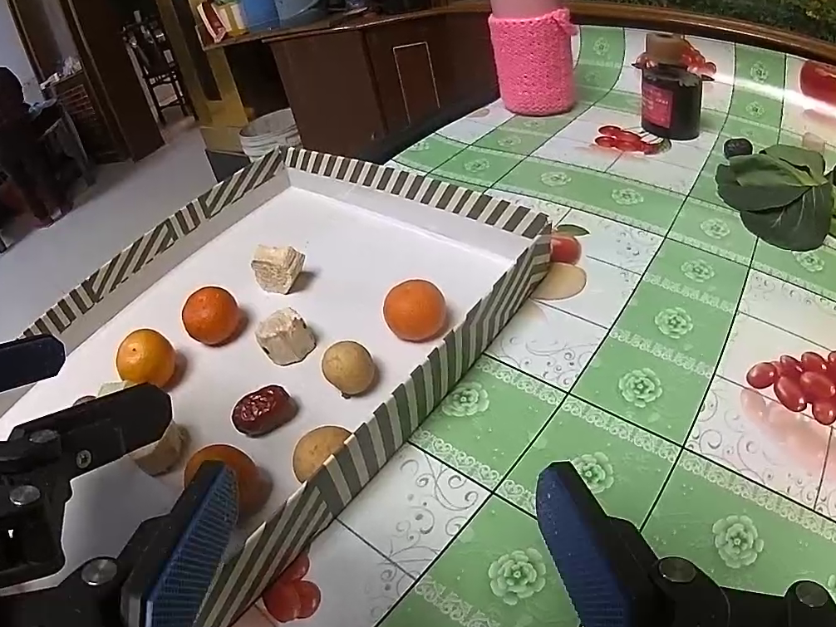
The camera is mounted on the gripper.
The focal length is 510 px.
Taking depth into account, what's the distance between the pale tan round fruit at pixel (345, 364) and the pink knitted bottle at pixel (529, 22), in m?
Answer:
It comes to 0.361 metres.
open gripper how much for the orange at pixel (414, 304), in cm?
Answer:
It measures about 3.1 centimetres.
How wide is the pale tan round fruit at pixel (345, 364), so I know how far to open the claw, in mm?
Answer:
Approximately 26 millimetres.
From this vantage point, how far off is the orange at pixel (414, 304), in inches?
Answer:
9.5 inches or so.
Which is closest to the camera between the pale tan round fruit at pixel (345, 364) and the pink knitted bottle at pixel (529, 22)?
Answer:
The pale tan round fruit is nearer the lens.
